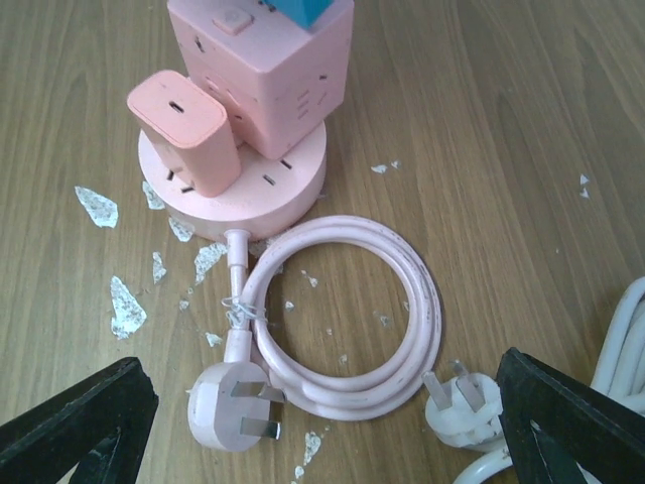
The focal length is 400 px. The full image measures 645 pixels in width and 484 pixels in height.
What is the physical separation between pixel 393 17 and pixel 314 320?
0.23m

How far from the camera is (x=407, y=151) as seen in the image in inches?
9.60

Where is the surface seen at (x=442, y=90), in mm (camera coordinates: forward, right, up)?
(262, 79, 102)

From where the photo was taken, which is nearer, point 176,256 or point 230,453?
point 230,453

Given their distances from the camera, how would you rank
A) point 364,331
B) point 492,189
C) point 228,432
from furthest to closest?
1. point 492,189
2. point 364,331
3. point 228,432

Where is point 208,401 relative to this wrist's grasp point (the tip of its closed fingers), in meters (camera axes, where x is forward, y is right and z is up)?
(0.062, -0.047, -0.031)

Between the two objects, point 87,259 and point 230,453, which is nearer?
point 230,453

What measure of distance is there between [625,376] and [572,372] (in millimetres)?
23

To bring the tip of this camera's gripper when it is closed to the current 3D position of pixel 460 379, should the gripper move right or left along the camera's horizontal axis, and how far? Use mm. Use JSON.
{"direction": "right", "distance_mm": 61}

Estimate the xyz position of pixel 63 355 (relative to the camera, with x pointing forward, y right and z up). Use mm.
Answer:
(198, -132, -57)

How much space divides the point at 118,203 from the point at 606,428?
241 millimetres

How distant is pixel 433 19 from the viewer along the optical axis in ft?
0.94

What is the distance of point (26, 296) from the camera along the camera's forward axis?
20.9 centimetres

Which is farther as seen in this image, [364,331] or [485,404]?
[364,331]

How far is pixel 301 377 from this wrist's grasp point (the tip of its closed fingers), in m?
0.09

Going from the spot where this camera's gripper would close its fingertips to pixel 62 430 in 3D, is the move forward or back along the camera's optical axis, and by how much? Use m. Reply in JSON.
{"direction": "back", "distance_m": 0.032}

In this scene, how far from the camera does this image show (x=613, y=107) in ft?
0.85

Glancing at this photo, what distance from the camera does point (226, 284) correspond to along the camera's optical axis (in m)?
0.21

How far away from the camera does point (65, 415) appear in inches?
2.54

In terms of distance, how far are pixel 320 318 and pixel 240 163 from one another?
0.292 feet

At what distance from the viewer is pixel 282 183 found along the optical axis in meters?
0.20

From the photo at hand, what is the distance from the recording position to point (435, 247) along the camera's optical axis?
0.22 meters

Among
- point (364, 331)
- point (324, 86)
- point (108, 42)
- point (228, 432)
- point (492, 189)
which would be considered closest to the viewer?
point (228, 432)

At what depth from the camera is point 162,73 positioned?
171 mm

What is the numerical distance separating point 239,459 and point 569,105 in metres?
0.29

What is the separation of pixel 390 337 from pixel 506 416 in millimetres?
113

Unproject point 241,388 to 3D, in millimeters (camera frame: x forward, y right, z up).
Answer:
(167, -35, -62)
